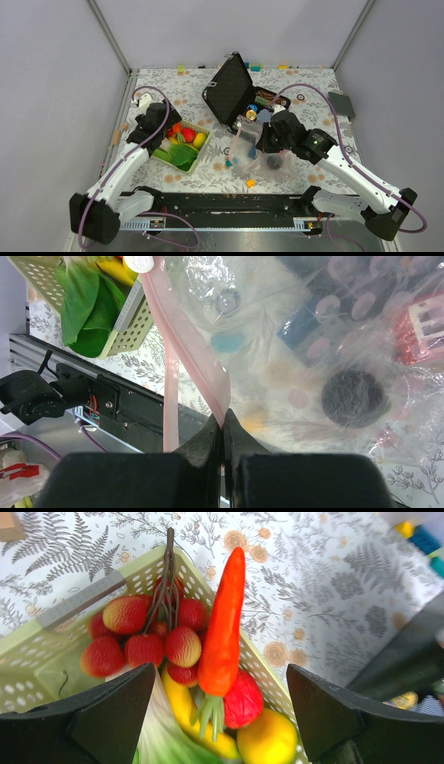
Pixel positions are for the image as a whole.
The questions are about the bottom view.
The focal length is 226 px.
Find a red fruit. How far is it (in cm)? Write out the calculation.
Position in the image: (243, 699)
Opposite edges: (229, 728), (255, 681)
Apparent size = sqrt((255 - 229)^2 + (728 - 681)^2) = 54 px
Real size ≈ 6.1 cm
Distance from the camera = focal length * real size / apparent size = 226 * 6.1 / 54 = 25.5 cm
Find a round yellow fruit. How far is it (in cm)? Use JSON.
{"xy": [266, 739], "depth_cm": 25.3}
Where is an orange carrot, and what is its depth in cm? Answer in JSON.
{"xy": [222, 627], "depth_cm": 21.5}
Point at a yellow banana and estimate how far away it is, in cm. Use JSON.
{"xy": [179, 699], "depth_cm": 25.7}
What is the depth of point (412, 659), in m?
0.20
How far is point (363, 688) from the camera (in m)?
0.27
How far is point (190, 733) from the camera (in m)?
0.25
